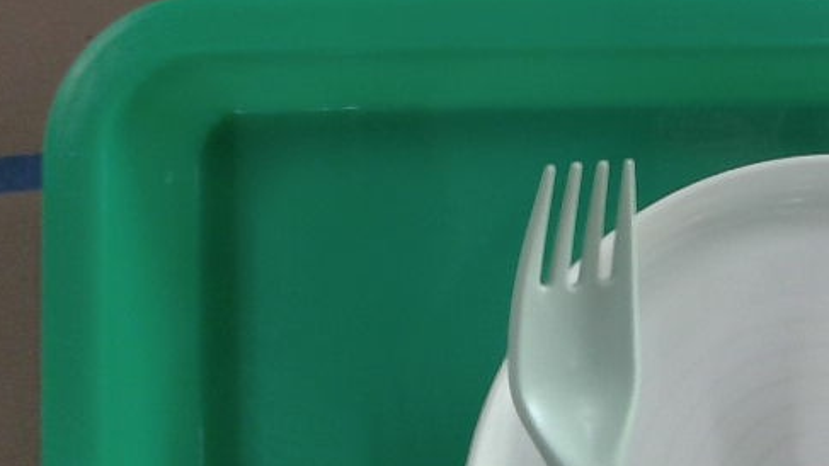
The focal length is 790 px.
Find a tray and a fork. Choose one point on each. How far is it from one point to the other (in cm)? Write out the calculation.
Tray: at (123, 233), depth ≈ 17.5 cm
Fork: at (576, 334), depth ≈ 14.8 cm
Difference across the image ≈ 10.0 cm
Depth difference = 17.5 − 14.8 = 2.7 cm
Total distance = √(difference across the image² + depth difference²) = √(10.0² + 2.7²) = 10.4 cm
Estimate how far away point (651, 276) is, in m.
0.19
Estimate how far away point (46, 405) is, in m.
0.16
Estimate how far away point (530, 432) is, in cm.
14.0
